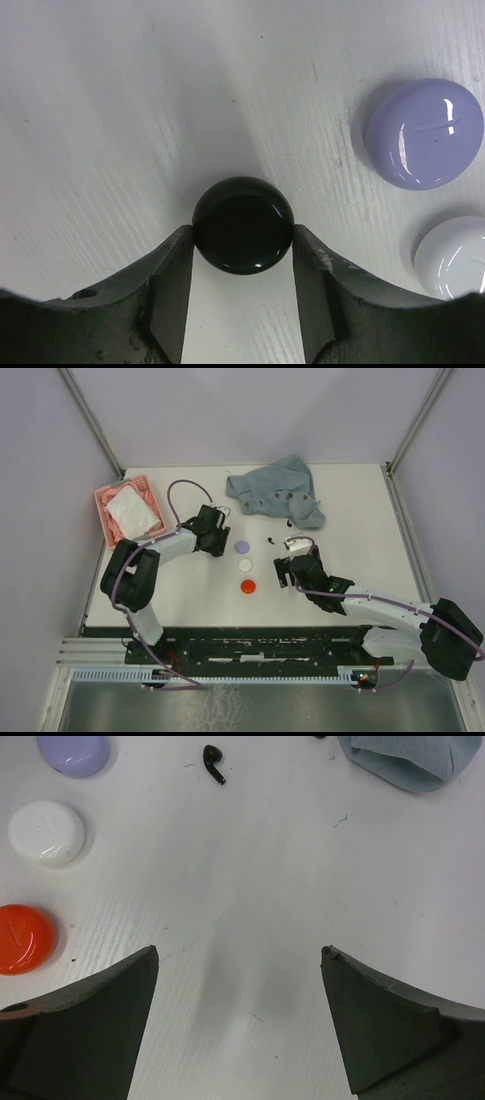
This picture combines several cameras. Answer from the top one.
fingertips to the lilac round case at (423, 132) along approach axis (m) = 0.02
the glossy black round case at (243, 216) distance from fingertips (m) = 0.02
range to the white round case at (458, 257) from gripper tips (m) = 0.11
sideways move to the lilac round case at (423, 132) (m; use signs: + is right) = 0.08
